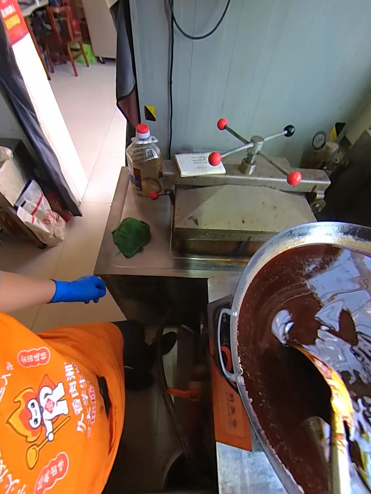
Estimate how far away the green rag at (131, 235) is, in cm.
74.2
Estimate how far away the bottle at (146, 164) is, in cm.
81.4
